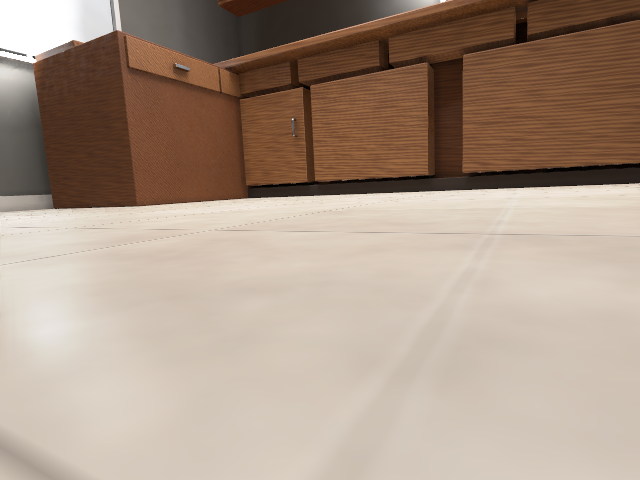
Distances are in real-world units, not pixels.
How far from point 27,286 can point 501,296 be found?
0.833 feet

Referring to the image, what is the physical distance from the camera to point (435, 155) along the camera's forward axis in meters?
2.17

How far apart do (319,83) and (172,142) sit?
0.97 meters

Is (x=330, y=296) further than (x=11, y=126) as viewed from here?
No

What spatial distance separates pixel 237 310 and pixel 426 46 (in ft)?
7.06

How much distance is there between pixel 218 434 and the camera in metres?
0.08

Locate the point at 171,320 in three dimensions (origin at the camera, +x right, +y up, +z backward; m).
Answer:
(-0.058, -0.031, -0.148)

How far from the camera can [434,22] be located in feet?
6.28

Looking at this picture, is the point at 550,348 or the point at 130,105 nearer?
the point at 550,348

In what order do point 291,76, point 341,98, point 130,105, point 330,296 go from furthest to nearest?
point 291,76, point 341,98, point 130,105, point 330,296

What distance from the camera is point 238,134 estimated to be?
2584mm

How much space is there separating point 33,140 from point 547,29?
2869 mm

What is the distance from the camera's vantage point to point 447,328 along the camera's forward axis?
0.13m

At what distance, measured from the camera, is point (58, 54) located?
81.16 inches

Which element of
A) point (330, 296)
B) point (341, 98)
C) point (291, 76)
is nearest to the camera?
point (330, 296)

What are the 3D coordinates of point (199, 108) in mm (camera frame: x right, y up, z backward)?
(-726, 792, -2274)

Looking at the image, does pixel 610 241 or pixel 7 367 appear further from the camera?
pixel 610 241

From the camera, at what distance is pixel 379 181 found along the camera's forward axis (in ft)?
7.25

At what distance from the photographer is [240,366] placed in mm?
106

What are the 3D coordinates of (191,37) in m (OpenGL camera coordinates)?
(-1.147, 1.808, -3.370)

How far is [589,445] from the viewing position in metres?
0.07

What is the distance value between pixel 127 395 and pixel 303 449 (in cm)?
5.0

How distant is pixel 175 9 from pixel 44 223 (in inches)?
122.65
